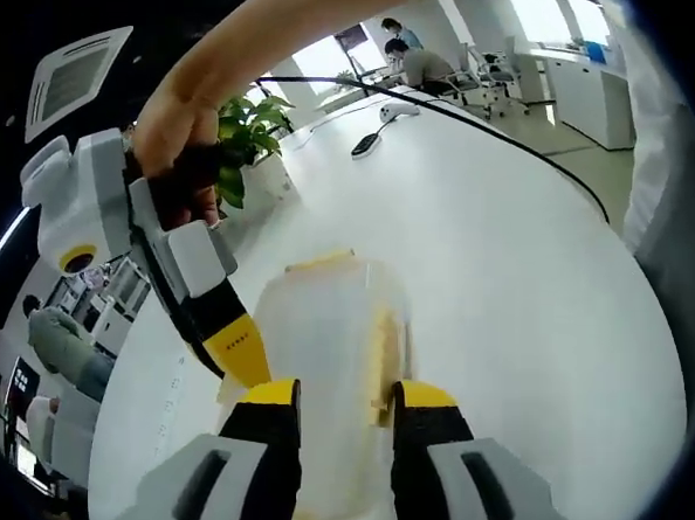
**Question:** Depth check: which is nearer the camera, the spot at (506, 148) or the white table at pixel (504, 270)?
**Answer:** the white table at pixel (504, 270)

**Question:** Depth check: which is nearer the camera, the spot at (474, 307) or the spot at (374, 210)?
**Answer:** the spot at (474, 307)

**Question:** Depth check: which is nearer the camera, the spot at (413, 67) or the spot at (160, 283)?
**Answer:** the spot at (160, 283)

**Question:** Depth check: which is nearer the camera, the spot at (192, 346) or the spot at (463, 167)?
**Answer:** the spot at (192, 346)

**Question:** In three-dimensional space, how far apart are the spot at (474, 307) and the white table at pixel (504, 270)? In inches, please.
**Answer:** 1.9 in

